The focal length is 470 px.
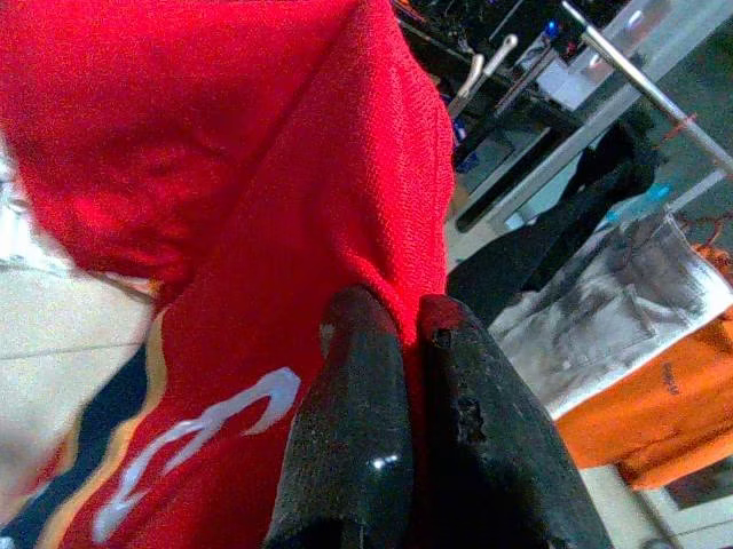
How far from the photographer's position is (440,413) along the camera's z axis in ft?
0.21

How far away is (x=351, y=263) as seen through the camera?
0.10 metres

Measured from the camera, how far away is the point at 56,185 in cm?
20.6

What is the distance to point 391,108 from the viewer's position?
0.11m

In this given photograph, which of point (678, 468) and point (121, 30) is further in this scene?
point (678, 468)

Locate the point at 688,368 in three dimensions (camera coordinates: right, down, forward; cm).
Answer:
(53.4, 16.3, 76.2)

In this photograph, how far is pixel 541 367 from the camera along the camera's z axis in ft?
2.65

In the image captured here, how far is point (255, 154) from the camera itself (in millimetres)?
172

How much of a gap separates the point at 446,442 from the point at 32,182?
223 millimetres

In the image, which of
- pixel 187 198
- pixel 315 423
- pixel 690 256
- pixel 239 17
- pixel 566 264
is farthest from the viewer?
pixel 566 264

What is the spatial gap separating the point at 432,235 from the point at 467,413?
53 mm

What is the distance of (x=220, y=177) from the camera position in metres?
0.19

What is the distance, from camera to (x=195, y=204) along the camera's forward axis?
0.662 ft

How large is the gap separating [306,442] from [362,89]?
0.08 metres

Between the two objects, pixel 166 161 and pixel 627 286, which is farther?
pixel 627 286

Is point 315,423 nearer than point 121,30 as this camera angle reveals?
Yes

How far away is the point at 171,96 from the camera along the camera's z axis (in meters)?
0.17

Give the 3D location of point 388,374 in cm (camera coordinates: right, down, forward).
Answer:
(0.3, 1.5, 6.6)

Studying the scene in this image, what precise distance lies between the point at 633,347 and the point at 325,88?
719 millimetres

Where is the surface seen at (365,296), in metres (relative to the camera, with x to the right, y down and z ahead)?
(0.000, 0.005, 0.086)

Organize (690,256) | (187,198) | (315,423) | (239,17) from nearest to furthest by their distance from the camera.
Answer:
(315,423), (239,17), (187,198), (690,256)
